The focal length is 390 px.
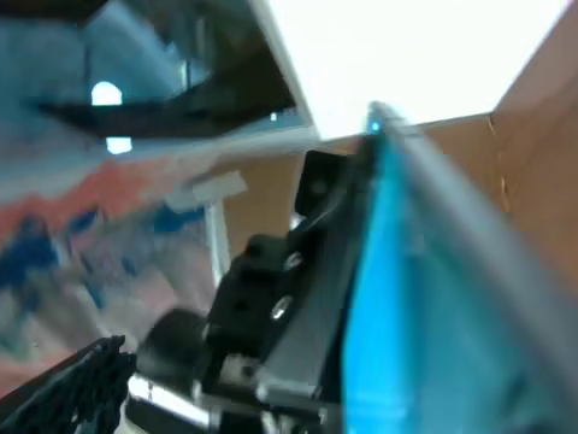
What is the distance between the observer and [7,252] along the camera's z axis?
91.9cm

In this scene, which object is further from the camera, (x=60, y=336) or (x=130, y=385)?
(x=60, y=336)

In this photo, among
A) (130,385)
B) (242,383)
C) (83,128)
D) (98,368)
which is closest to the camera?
(98,368)

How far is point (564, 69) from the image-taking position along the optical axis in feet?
1.563

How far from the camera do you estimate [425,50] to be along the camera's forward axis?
1.740 ft

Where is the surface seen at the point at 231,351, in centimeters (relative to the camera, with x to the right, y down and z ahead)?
(-2.1, 5.1, 14.9)

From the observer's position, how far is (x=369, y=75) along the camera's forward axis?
0.588 metres

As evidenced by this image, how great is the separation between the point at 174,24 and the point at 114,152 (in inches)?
15.31

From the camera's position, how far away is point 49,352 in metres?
0.875

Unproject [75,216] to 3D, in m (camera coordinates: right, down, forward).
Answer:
(-0.489, -0.001, 0.913)

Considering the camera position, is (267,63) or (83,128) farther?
(83,128)

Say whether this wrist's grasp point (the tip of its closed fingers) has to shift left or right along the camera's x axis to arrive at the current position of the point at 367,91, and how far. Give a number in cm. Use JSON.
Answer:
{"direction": "right", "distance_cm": 12.7}

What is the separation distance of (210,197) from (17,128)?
1.722 ft

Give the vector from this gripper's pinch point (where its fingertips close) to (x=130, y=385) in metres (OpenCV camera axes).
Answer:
(-0.086, 0.053, 0.111)

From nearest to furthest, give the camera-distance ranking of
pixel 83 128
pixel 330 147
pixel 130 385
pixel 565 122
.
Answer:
pixel 130 385 < pixel 565 122 < pixel 330 147 < pixel 83 128

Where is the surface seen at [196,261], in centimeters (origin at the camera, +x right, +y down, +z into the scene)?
(-19.9, 9.5, 85.8)

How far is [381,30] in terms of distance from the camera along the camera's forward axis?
19.10 inches

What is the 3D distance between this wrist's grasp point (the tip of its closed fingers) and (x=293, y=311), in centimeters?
2.2

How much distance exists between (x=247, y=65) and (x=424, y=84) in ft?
1.061

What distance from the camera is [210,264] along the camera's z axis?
845 millimetres

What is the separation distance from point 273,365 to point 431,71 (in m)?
0.587

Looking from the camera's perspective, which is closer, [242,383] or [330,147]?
[242,383]

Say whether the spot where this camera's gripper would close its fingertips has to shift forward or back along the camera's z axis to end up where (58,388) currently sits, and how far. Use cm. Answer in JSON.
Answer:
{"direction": "back", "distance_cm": 1.8}

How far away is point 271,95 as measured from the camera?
778 millimetres

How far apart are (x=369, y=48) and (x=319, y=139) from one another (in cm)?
31.5

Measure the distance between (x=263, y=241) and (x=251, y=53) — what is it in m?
0.616

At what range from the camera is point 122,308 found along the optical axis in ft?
2.845
